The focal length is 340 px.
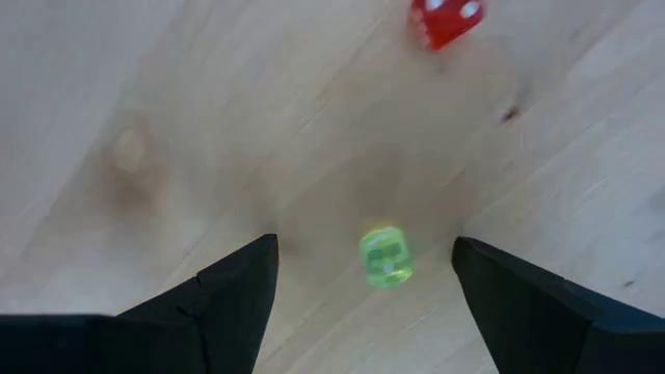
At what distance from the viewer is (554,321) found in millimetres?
66

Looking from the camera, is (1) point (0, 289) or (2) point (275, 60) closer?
(2) point (275, 60)

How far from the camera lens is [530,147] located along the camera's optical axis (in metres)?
0.111

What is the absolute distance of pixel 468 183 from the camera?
4.52 inches

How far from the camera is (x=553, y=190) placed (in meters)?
0.115

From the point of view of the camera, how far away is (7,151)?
125mm

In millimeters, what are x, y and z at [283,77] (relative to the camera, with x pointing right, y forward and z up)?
(-17, 109, 36)

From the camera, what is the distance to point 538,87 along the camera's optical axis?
4.15 inches

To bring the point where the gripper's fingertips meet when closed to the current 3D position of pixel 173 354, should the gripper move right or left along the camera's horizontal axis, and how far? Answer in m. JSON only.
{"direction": "left", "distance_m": 0.035}

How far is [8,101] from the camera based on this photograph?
0.394ft

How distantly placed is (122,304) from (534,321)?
150 mm

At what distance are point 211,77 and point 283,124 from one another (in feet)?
0.091

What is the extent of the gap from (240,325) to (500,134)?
0.096 metres

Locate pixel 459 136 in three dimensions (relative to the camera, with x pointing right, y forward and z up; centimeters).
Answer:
(4.1, 11.0, 1.8)

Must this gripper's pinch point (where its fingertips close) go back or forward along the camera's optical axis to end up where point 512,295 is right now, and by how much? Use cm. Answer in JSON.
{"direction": "back", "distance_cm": 3.1}

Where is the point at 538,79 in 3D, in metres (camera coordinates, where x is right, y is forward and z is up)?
(0.064, 0.105, 0.035)

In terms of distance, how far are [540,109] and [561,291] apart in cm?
6.4

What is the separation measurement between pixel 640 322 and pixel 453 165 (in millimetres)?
65

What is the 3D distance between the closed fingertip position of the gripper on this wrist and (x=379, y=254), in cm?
1.2

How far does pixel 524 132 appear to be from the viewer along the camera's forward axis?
0.359 ft

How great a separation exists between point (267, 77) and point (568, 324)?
0.102 m

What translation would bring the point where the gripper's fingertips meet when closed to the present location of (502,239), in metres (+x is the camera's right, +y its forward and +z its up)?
(0.050, 0.011, 0.001)

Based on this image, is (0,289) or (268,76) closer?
(268,76)

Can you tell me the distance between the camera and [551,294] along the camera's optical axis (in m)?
0.067

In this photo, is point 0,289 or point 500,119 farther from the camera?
point 0,289
